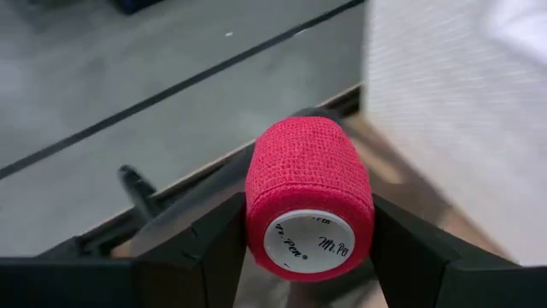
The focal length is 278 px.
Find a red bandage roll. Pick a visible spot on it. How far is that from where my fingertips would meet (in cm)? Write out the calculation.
Where the fingertips would meet: at (301, 205), depth: about 11.0 cm
Red bandage roll: at (308, 197), depth: about 8.0 cm
Ahead = object depth - fingertip depth = 8.0 - 11.0 = -3.0 cm
Right of the fingertips: about -0.1 cm
Down from the fingertips: about -0.7 cm
Straight-line distance = sqrt(ahead^2 + right^2 + down^2) = sqrt((-3.0)^2 + (-0.1)^2 + (-0.7)^2) = 3.1 cm
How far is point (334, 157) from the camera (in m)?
0.092
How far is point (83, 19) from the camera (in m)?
2.237
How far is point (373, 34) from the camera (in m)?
0.254
